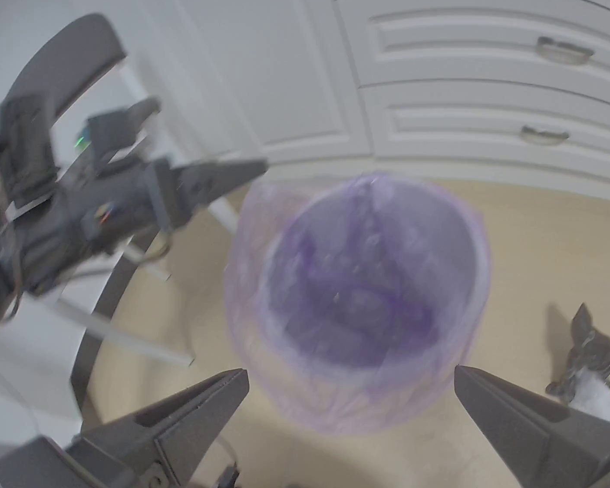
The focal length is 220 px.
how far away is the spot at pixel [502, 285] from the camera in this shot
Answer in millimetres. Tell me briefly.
318 mm.
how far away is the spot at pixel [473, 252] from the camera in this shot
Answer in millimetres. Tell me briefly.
166 mm.
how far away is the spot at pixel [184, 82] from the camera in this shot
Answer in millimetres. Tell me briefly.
561 mm.
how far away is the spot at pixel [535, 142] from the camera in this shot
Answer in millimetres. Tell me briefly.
299 mm.
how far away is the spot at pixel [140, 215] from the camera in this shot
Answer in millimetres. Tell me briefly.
148 mm.
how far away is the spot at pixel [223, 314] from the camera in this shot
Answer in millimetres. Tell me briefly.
565 mm.
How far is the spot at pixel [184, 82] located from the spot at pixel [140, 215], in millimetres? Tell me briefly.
~662 mm
